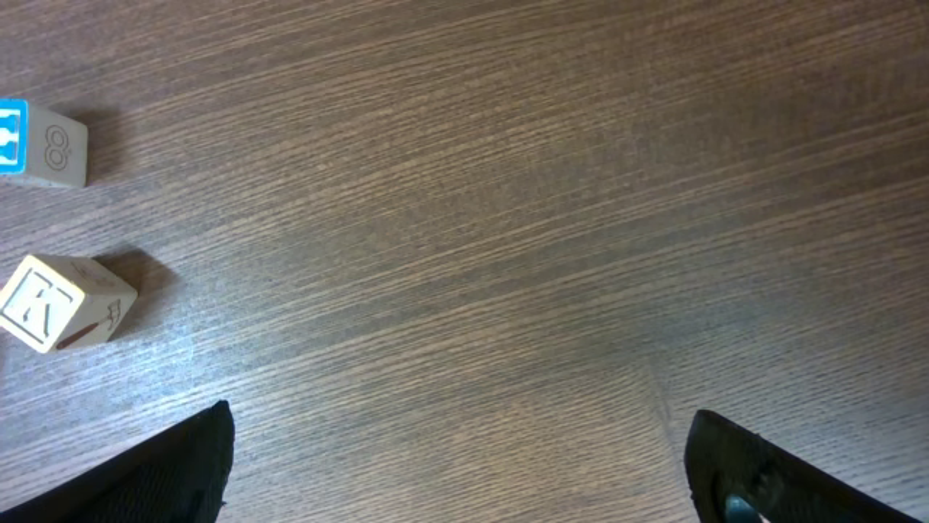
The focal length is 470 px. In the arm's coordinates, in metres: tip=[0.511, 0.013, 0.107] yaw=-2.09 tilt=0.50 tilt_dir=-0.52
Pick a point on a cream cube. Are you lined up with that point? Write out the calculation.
Cream cube: at (66, 298)
Going straight down, the gripper lands at: (460, 356)
Gap right in the image ~ -0.157 m
Gap up in the image ~ 0.024 m
Image right, in the arm's axes = (cos(yaw), sin(yaw)) = (cos(-2.09), sin(-2.09)) = (-0.496, -0.868)
Image up, in the arm's axes = (-sin(yaw), cos(yaw)) = (0.868, -0.496)
Move = gap right * image right + gap up * image up = -0.157 * (-0.496, -0.868) + 0.024 * (0.868, -0.496) = (0.099, 0.124) m
Goal = tip + move = (0.511, 0.013) + (0.099, 0.124) = (0.610, 0.137) m
Distance to move = sqrt(0.099**2 + 0.124**2) = 0.159 m
Lined up (within 0.02 m)? 0.159 >= 0.02, so no
